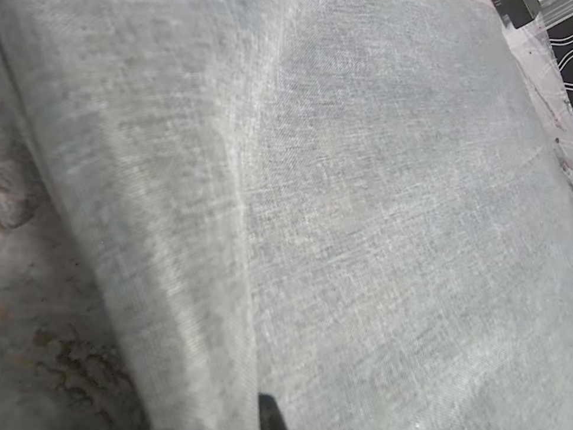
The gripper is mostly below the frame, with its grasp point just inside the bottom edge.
TCP lateral offset to the grey fabric at (290, 146): right by 1.6 cm
the grey fabric at (290, 146) camera range: 11.7 cm
the grey fabric at (290, 146) height off gripper centerline, wrist view: up by 5.0 cm
